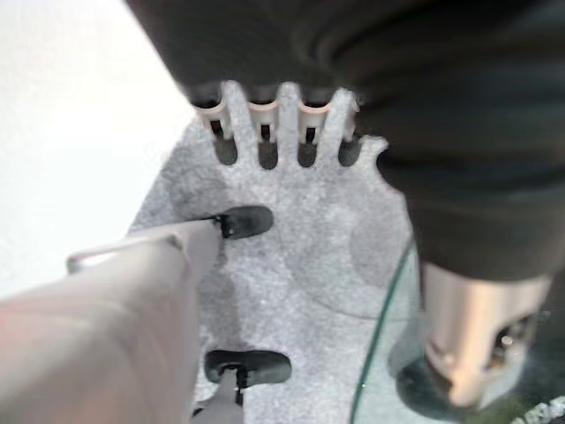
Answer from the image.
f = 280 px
Quick one: depth of the spot at pixel 151,387? I need it in mm.
=> 104 mm.
How far away does the spot at pixel 170,293 sit from the point where this was shot? I need it in mm.
=> 159 mm.
What depth would a depth sensor at the camera report for the spot at pixel 395,232? I need it in mm.
=> 679 mm.
From the camera, how far is the spot at pixel 283,397? I need it in mm.
=> 664 mm.
Let me know whether the spot at pixel 128,98 is farther from the camera than 1000 mm.
=> No.
Compared with the spot at pixel 520,96, is the spot at pixel 249,238 closer to the camera?
=> No.
How much is the distance from the spot at pixel 283,397 to the spot at pixel 151,387? I need it in mm.
=> 658 mm.
